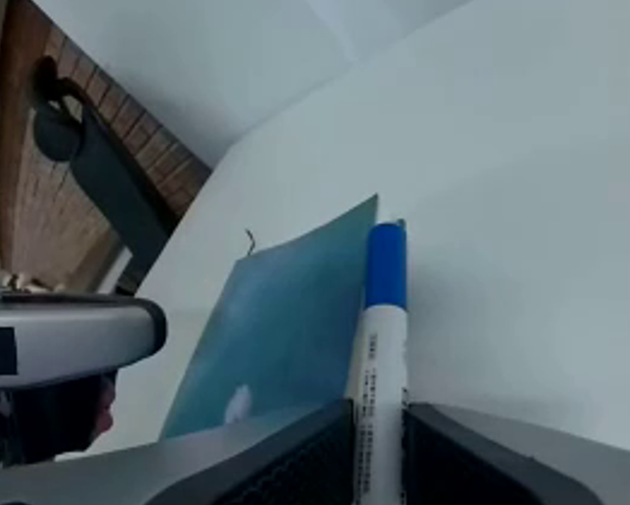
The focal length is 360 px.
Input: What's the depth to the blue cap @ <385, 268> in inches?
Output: 5.2
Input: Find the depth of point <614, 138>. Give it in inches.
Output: 4.6
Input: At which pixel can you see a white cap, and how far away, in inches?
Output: no white cap in view
